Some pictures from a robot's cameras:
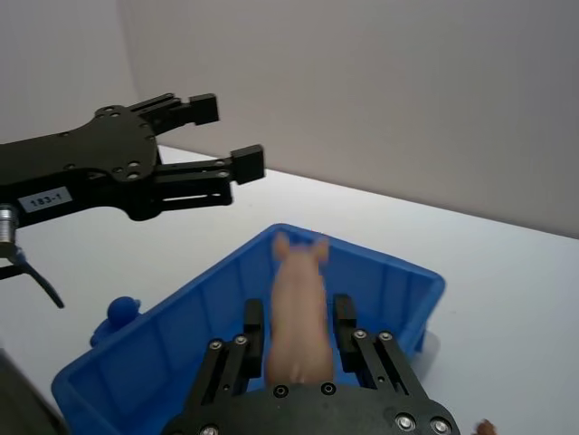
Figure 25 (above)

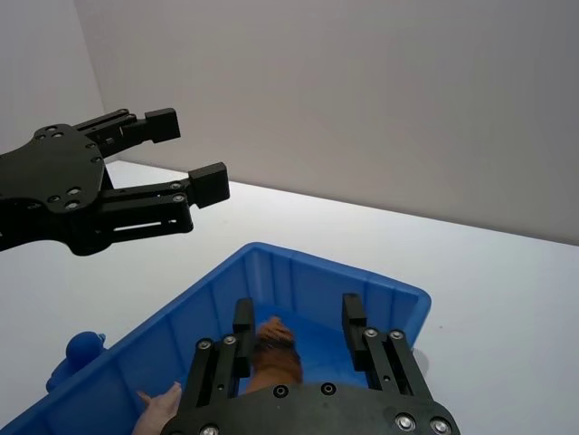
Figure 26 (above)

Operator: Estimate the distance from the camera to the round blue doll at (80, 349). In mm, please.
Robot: Roughly 292 mm.
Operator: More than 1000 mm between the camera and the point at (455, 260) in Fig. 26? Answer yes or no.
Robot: No.
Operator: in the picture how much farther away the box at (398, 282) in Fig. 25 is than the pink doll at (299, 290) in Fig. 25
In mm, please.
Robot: Roughly 162 mm.
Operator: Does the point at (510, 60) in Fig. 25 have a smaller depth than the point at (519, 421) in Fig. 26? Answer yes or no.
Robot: No.
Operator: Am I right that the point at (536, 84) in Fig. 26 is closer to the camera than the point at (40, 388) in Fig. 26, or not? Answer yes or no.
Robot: No.
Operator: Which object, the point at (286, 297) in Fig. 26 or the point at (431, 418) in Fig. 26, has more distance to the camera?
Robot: The point at (286, 297) in Fig. 26.
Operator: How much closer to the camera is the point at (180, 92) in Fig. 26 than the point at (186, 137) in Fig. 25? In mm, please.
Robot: 139 mm.
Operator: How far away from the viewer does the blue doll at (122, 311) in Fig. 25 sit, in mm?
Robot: Roughly 324 mm.
